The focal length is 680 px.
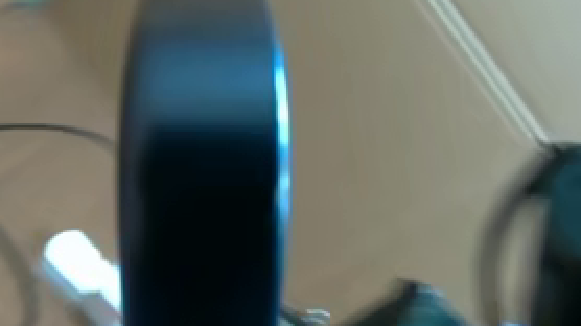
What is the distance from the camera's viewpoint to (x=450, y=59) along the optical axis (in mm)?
946

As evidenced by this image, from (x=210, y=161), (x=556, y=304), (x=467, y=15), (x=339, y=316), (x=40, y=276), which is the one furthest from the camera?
(x=339, y=316)

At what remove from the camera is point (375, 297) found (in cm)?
106.9

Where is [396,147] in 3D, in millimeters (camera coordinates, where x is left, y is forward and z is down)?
(-144, 989, -22)

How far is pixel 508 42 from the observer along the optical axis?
3.068ft

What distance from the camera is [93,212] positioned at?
761mm

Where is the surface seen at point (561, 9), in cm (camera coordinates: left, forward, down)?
(-33.9, 91.9, -19.5)

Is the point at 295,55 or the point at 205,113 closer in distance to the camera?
the point at 205,113

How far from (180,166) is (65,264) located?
0.623 m

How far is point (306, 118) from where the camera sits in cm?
98.3

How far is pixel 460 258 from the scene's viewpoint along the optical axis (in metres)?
1.040

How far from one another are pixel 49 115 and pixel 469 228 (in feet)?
2.006

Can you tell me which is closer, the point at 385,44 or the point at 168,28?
the point at 168,28

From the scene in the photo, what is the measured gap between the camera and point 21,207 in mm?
659

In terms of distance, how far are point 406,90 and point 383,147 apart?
86 mm

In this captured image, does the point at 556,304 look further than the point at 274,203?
Yes

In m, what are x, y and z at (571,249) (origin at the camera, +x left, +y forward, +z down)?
(-0.072, 0.186, 0.023)

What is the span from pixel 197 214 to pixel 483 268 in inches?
41.12

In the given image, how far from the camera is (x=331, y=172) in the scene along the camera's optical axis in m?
1.008

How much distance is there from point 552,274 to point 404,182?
81.8cm

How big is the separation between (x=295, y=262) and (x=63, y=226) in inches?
17.64

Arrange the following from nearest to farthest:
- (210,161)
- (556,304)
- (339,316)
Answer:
(210,161), (556,304), (339,316)

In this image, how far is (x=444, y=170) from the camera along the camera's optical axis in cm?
99.7
